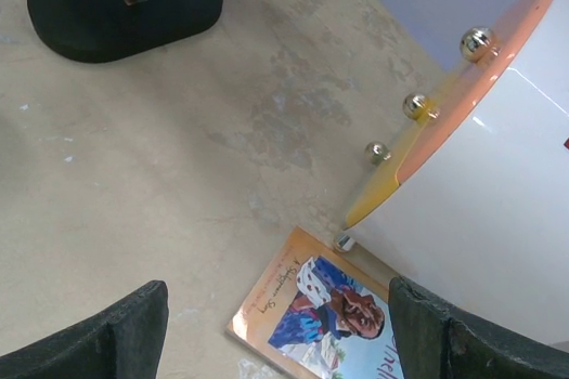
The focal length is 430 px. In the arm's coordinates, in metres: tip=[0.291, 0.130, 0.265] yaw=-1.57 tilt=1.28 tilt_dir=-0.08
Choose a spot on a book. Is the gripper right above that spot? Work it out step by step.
Book: pixel (314, 315)
Spot straight below the gripper: (206, 358)
Offset right in the image ≈ 0.100 m
Offset up in the image ≈ 0.041 m
Image right, in the arm's axes = (cos(yaw), sin(yaw)) = (cos(-1.57), sin(-1.57)) = (0.001, -1.000)
Image up, in the arm's axes = (-sin(yaw), cos(yaw)) = (1.000, 0.001)
Move = offset right × image right + offset up × image up = 0.100 × (0.001, -1.000) + 0.041 × (1.000, 0.001) = (0.041, -0.100) m
New position = tip + move = (0.291, 0.130) + (0.041, -0.100) = (0.332, 0.030) m
Distance to move = √(0.041² + (-0.100)²) = 0.108 m
Lined up (within 0.02 m)? 0.108 ≥ 0.02, so no
